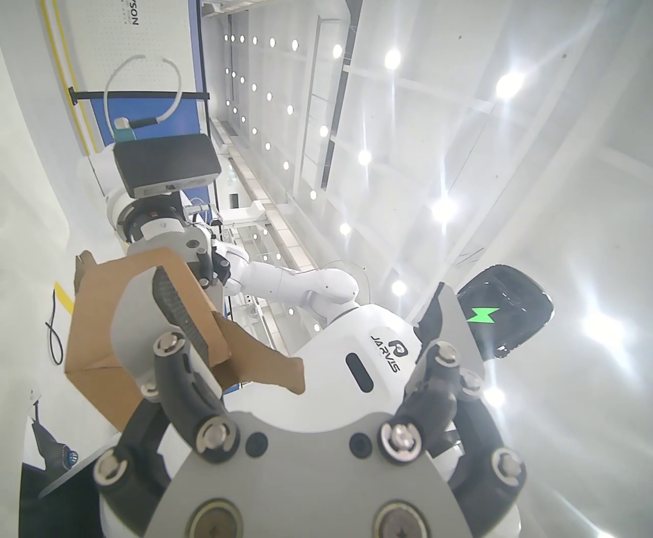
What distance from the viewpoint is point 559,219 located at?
9.421 ft

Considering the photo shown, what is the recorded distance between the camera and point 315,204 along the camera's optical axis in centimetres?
667.0

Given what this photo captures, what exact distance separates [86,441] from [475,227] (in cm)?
498.9

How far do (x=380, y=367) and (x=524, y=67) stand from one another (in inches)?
176.78

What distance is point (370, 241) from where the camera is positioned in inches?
207.45

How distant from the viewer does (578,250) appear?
2.733 meters

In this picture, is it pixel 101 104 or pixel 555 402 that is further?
pixel 555 402

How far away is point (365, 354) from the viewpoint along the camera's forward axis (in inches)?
16.27

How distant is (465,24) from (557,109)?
1715 mm

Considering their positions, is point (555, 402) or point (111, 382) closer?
point (111, 382)

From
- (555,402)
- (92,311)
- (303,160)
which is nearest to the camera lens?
(92,311)

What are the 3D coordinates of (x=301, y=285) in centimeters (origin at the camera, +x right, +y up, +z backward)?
(-2.5, -2.8, -60.3)

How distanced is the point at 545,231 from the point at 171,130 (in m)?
4.610

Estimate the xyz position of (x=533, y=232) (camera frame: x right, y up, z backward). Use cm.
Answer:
(298.3, 56.2, -314.3)

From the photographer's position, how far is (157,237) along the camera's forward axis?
230 millimetres

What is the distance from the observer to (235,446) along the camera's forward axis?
0.054 m

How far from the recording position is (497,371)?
356.7 centimetres

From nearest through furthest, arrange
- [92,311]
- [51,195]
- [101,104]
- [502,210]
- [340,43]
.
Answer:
[92,311] < [51,195] < [101,104] < [502,210] < [340,43]

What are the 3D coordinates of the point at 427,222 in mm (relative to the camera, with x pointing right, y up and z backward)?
(2093, 928, -4376)

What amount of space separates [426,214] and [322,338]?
454.6 cm

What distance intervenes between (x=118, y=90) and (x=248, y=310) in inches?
196.55

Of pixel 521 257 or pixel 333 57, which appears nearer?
pixel 521 257

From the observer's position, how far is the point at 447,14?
3135 millimetres
